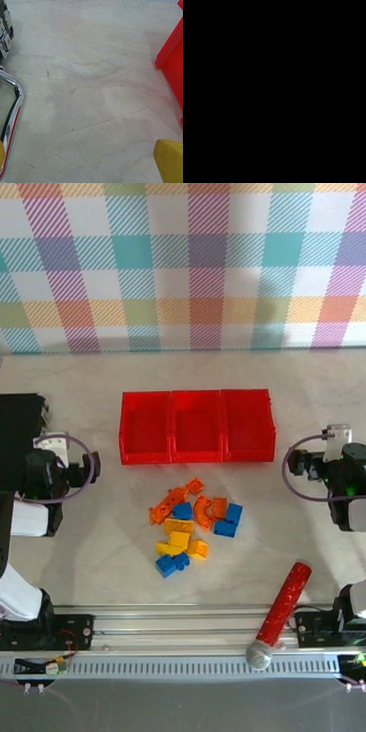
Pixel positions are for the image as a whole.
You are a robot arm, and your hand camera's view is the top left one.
Robot self-check: advance 60 mm in gripper direction; still short of the containers near (182, 68)?
Options: No | Yes
Answer: Yes
State whether the containers near (182, 68) appears left or right of the gripper.
Options: left | right
Answer: right
vertical distance from gripper axis to the containers near (182, 68) (end-effector frame)?
Options: down 21 mm | up 21 mm
Answer: up 21 mm
